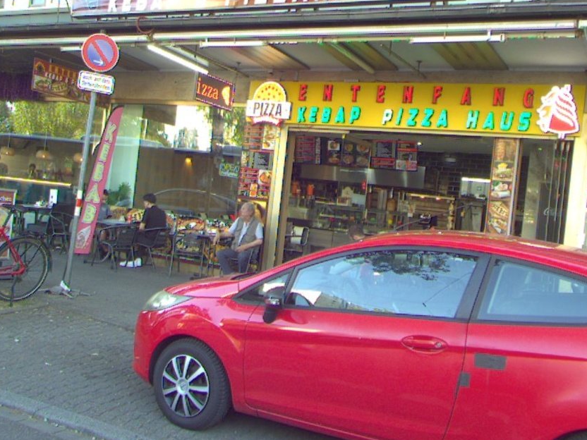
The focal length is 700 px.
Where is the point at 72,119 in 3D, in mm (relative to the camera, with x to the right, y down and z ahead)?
(-5721, -2501, 17738)

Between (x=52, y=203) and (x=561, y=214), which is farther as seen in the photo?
(x=52, y=203)

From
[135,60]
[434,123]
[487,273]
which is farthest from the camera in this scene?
[135,60]

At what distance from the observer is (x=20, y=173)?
21083mm

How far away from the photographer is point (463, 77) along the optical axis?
9.72 metres

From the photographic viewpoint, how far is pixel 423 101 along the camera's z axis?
9.90 m

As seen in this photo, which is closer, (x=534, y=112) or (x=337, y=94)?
(x=534, y=112)

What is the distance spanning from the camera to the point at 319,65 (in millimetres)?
10476

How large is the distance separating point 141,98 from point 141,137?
0.78m

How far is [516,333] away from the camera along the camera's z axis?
3.77 metres

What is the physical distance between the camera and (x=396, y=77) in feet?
33.4

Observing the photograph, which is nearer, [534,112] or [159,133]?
[534,112]

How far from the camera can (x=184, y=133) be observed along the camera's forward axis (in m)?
12.0

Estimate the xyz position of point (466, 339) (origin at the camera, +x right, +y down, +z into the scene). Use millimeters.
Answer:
(927, 622, 3816)

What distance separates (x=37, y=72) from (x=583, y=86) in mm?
8126

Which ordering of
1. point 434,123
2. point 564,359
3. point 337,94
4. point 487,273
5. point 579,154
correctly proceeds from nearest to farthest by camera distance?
1. point 564,359
2. point 487,273
3. point 579,154
4. point 434,123
5. point 337,94

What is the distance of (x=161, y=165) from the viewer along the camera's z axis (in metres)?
13.5

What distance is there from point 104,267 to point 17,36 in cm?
388

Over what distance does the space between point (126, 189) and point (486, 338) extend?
1013 cm

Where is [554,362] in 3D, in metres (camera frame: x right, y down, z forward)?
(1.34, 0.70, 3.64)

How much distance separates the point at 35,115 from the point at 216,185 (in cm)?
604

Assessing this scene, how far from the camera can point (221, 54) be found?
10.5m

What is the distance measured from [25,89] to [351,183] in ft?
23.3
